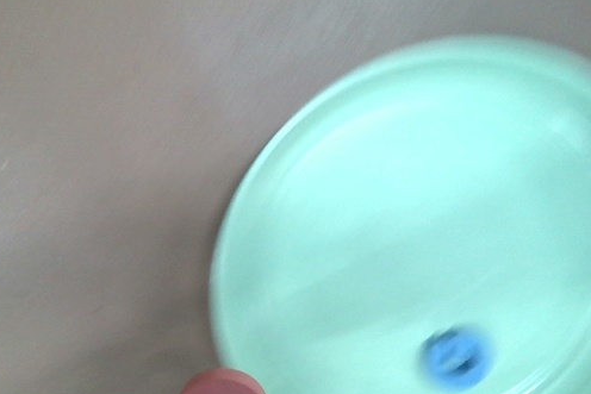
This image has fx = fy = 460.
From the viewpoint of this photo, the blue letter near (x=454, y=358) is 22 centimeters away.
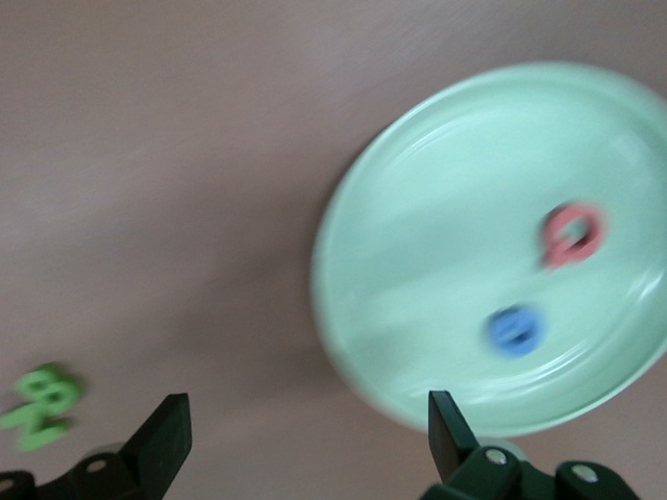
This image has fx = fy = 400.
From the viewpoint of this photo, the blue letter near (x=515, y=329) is 23 centimeters away.
